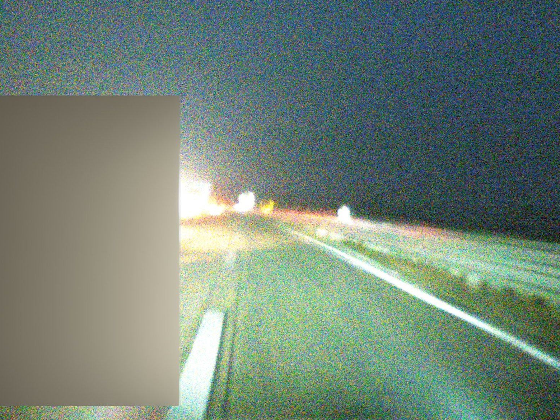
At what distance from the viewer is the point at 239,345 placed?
6408 millimetres

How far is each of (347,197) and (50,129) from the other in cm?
3061

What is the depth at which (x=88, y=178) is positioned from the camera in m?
9.81

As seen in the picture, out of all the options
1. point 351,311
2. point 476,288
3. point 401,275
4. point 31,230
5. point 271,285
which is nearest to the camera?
point 351,311

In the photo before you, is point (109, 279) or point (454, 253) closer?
point (109, 279)

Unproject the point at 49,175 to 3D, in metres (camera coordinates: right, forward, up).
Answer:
(-3.94, 9.80, 0.56)

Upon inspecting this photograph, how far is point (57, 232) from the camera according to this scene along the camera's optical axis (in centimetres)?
962

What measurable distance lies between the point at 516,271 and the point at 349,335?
3.71 m

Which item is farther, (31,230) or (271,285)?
(271,285)

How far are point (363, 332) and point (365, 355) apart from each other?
1101 millimetres

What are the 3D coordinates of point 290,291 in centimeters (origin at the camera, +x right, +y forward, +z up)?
(18, 1028, -137)

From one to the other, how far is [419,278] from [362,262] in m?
3.71

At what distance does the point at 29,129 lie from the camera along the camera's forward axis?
4580 centimetres

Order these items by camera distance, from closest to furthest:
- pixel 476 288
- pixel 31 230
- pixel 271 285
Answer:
pixel 31 230
pixel 476 288
pixel 271 285

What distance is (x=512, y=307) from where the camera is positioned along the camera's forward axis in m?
8.61

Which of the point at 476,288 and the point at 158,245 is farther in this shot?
the point at 158,245

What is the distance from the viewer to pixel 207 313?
8169 millimetres

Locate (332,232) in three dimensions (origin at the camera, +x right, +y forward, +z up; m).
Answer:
(2.59, 29.02, -1.08)

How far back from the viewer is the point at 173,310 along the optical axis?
8353mm

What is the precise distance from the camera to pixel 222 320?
764 centimetres

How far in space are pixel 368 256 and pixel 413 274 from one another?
439 centimetres

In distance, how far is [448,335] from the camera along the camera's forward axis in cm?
706

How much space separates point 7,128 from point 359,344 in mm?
45855
